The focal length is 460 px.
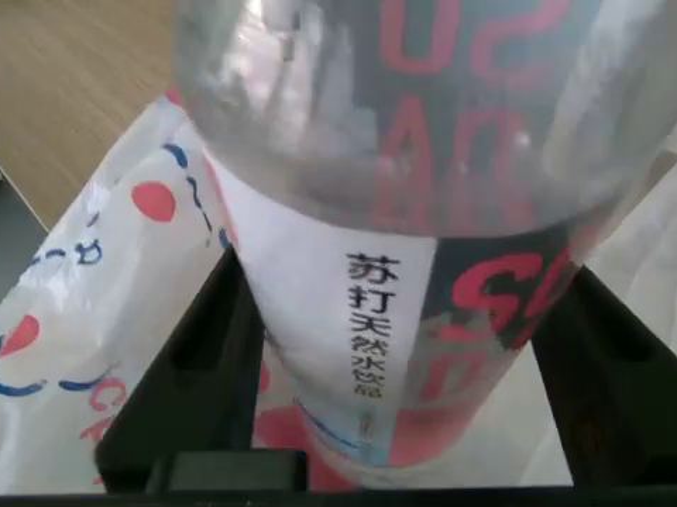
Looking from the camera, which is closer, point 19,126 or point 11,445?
point 11,445

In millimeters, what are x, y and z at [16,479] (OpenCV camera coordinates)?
(-65, 46, 94)

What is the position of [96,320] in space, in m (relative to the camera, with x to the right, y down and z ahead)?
(-0.053, 0.015, 0.102)

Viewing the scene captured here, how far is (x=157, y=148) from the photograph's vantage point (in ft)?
0.378

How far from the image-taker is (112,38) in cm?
38.8

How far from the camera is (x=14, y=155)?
12.36 inches

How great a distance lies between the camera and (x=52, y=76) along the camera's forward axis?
366 mm

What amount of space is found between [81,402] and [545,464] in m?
0.130

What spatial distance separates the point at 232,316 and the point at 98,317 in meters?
0.035

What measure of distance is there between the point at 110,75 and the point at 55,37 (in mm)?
103

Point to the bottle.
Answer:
(436, 211)

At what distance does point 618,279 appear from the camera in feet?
0.586

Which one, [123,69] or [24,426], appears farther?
[123,69]

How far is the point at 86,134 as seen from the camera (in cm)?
31.6

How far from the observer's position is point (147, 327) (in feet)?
0.355

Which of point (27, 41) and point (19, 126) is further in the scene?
point (27, 41)

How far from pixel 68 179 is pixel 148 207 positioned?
223 millimetres

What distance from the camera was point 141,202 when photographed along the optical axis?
109 mm

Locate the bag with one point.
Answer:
[68,310]
